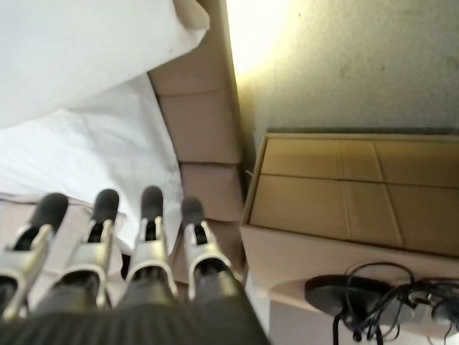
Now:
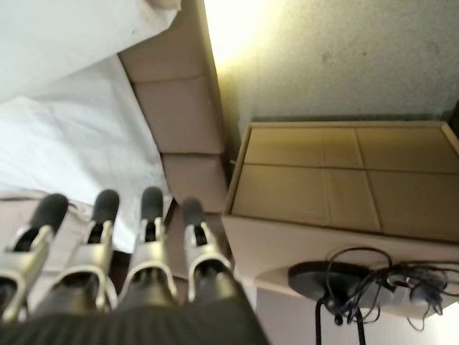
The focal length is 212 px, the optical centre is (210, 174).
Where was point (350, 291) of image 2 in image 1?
[369, 307]
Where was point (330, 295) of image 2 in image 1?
[349, 310]
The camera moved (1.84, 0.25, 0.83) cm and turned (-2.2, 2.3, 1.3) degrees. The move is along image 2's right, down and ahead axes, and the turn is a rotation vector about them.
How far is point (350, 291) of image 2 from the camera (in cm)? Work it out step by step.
In image 1: (369, 307)
Lens distortion: small
With the camera's turn undone = (369, 307) rotated by (2.2, -2.3, -1.3) degrees = (355, 289)
Parallax in x = 355 - 350 = 5 px, too small to triangulate
Estimated depth ≈ 36.5 cm
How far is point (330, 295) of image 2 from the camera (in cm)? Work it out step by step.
In image 1: (349, 310)
Lens distortion: small
With the camera's turn undone = (349, 310) rotated by (2.2, -2.3, -1.3) degrees = (337, 293)
Parallax in x = 337 - 330 = 7 px, too small to triangulate
Estimated depth ≈ 37.0 cm
